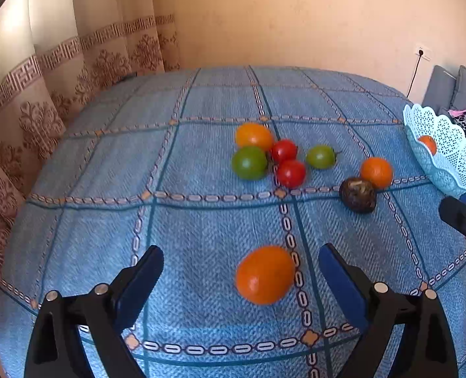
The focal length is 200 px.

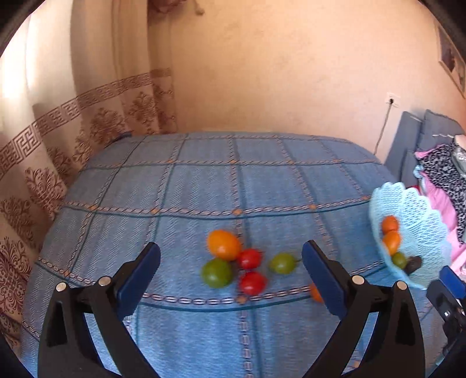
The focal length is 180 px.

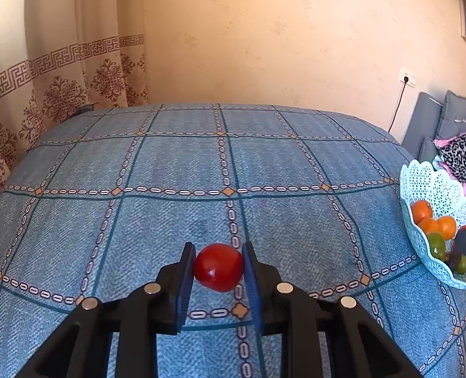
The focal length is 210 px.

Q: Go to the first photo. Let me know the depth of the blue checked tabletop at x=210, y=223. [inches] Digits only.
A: 6.6
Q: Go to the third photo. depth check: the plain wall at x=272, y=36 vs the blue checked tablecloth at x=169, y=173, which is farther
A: plain wall
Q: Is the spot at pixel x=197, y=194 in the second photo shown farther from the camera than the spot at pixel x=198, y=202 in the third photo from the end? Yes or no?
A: Yes
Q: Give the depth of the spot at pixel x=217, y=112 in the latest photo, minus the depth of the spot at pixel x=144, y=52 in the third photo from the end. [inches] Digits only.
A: -5.4
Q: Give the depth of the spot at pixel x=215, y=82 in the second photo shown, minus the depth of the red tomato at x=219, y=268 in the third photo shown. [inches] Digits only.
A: 30.1
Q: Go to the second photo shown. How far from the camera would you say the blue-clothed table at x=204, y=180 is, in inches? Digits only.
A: 12.4
